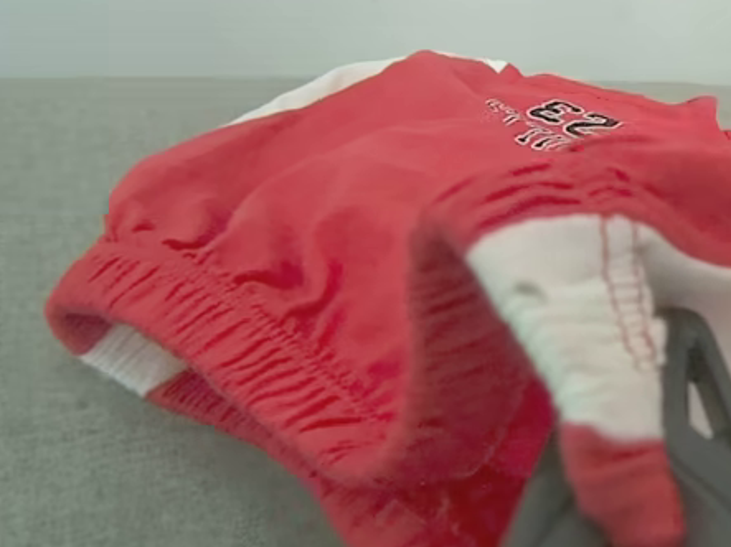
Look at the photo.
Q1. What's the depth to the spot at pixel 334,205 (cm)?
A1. 20

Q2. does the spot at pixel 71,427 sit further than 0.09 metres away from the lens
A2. yes

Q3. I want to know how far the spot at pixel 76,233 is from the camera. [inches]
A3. 11

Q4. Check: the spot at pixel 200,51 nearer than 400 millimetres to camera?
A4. no

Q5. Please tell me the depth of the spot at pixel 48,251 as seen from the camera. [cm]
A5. 26

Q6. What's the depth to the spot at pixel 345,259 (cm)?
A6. 19

